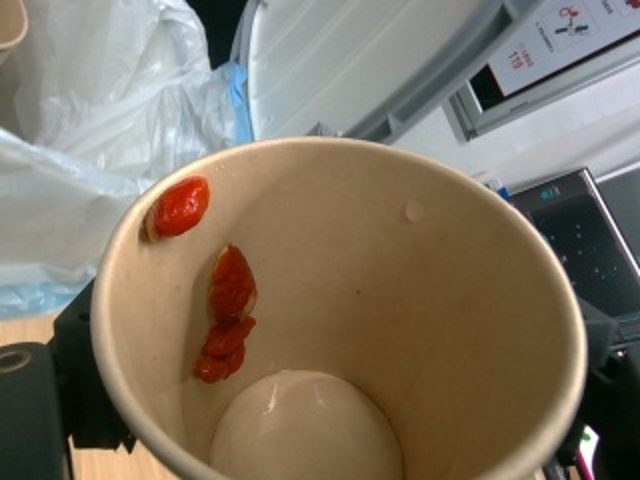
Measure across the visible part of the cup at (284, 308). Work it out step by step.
True size ≈ 7.7 cm
Edges: (93, 308), (577, 308)
Size in pixels = 577 − 93 = 484 px
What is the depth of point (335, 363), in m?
0.150
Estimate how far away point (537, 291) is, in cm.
7.6
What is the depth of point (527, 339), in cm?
7.6
